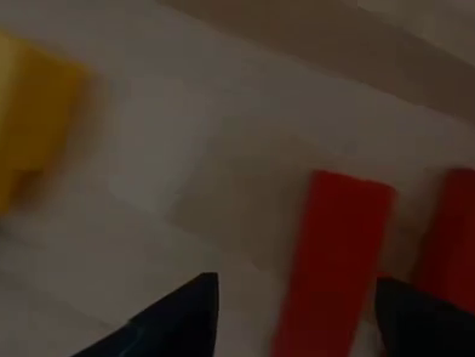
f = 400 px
> If this photo were flipped top to bottom, which half would the flat red bar appear in, right or left?
right
> If someone looks at this photo as it is, which side, left or right, should they search for the flat red bar?
right
